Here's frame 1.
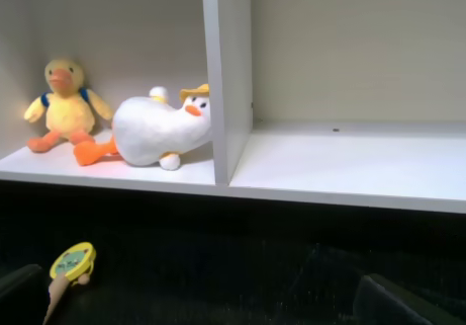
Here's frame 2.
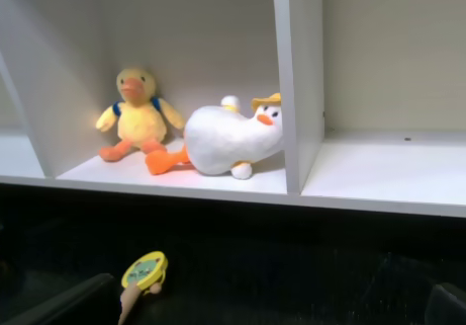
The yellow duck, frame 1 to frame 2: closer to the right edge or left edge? right edge
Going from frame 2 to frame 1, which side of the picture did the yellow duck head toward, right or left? left
